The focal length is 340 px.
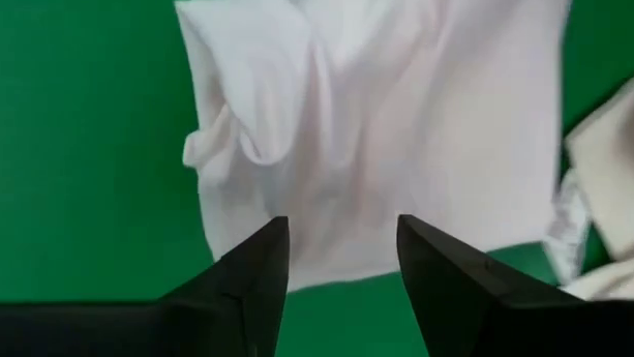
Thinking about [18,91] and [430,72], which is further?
[430,72]

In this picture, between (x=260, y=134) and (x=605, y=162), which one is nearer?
(x=260, y=134)

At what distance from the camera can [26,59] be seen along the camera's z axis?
0.100m

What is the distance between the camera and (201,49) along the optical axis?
0.110 meters

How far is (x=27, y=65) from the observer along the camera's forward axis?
3.97 inches

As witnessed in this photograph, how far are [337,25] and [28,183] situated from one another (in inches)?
4.64

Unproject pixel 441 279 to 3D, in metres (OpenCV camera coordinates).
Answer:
(0.029, 0.024, 0.079)

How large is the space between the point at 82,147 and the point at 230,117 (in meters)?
0.050

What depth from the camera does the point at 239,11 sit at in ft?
0.365

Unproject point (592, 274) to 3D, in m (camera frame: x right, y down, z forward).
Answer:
(0.144, 0.050, 0.176)

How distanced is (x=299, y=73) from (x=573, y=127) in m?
0.129

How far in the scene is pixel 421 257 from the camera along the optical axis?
0.089 meters

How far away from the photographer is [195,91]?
113mm

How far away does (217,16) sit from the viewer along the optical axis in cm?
10.9

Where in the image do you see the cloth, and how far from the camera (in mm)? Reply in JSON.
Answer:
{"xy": [395, 130], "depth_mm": 137}

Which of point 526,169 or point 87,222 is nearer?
point 87,222

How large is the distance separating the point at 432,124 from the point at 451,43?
0.032 metres

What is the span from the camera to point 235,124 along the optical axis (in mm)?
117
